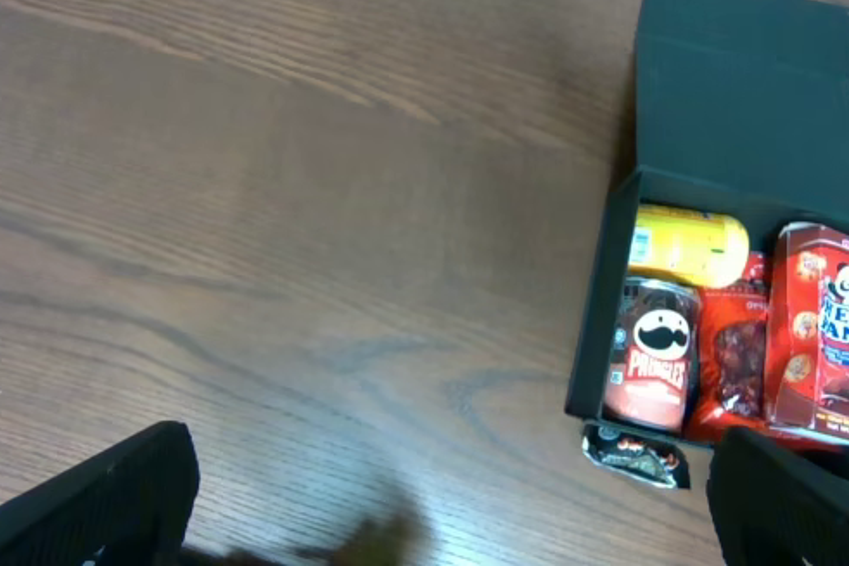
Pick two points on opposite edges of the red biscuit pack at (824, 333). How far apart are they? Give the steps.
True size: about 14.5 cm
Edge pixels: (823, 440), (825, 227)
Size in the image = sqrt((825 - 823)^2 + (440 - 227)^2) = 213 px
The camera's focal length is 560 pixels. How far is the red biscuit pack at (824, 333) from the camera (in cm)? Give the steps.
Depth = focal length * true size / size in the image = 560 * 14.5 / 213 = 38.1 cm
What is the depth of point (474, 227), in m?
0.477
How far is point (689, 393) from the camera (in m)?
0.429
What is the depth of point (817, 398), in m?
0.364
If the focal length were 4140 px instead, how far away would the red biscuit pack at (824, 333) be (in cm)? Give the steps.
Depth = focal length * true size / size in the image = 4140 * 14.5 / 213 = 281.8 cm
